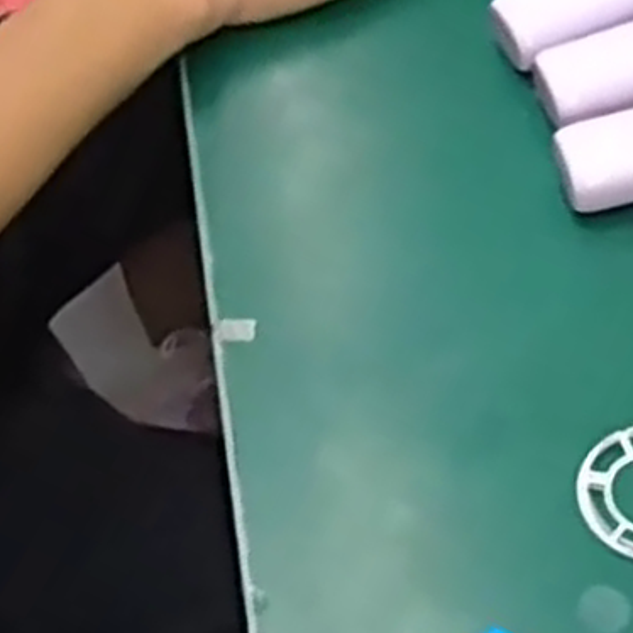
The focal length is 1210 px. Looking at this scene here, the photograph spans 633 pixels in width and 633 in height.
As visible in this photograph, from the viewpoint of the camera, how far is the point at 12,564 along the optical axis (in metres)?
0.70

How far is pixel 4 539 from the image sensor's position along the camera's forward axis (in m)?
0.69

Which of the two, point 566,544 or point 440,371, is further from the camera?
point 440,371

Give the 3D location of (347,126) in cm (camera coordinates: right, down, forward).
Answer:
(1.5, -8.7, 55.2)

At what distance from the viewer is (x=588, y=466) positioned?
1.466 ft

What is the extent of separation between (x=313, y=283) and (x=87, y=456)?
264mm

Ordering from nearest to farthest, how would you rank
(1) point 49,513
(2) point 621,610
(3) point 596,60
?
1. (2) point 621,610
2. (3) point 596,60
3. (1) point 49,513

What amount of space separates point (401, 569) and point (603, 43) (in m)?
0.26

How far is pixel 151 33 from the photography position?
53.6 cm

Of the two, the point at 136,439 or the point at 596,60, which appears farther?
the point at 136,439

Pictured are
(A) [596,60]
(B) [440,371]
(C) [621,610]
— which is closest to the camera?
(C) [621,610]

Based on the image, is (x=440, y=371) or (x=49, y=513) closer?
(x=440, y=371)

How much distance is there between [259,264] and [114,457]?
0.832ft

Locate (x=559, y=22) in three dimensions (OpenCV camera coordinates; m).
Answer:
(0.111, -0.134, 0.547)

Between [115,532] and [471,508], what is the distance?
1.093ft

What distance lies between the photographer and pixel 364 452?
458mm

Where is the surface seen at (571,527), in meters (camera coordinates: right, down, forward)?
(0.093, 0.077, 0.435)

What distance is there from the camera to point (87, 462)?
2.337ft

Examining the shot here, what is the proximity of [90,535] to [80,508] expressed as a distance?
17mm

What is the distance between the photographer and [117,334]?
105.1 centimetres

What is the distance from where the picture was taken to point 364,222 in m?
0.52

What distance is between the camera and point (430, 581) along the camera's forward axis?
427mm
